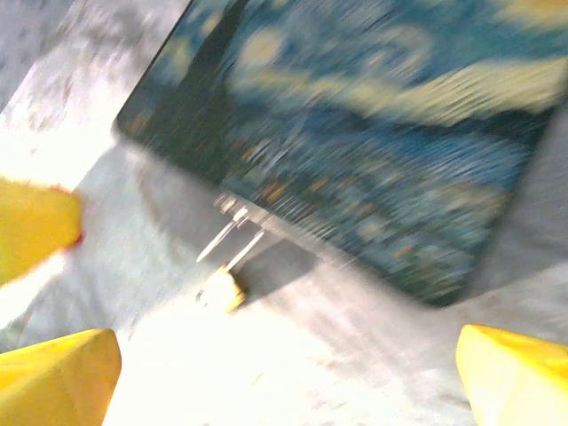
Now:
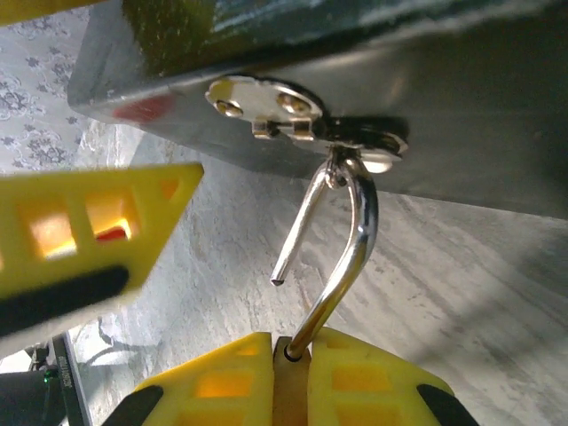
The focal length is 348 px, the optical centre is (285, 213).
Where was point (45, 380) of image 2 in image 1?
out of view
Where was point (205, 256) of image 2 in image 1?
[182, 262]
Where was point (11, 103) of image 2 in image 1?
out of view
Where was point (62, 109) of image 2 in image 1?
out of view
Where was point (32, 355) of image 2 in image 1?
out of view
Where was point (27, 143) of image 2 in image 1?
out of view
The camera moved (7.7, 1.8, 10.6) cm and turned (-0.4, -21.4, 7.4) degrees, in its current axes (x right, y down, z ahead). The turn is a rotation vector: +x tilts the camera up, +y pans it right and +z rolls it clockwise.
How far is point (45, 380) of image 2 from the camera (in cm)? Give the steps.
Match in image 1: out of view, so can't triangulate
Depth by eye ≈ 30.9 cm
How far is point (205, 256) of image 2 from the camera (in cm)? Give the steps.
Match in image 1: (182, 262)
Lens distortion: small
With the camera's turn undone = (182, 262) rotated by (0.4, 21.4, -7.4) degrees = (321, 262)
Disparity in x = 321 - 205 = 116 px
Pixels from centre = 321 - 285 = 36 px
Depth = (focal length × move right - pixels from centre × move ahead) / disparity = (348 × 7.7 - 36 × 10.6) / 116 = (2679.6 - 381.6) / 116 = 2298 / 116 = 19.8 cm
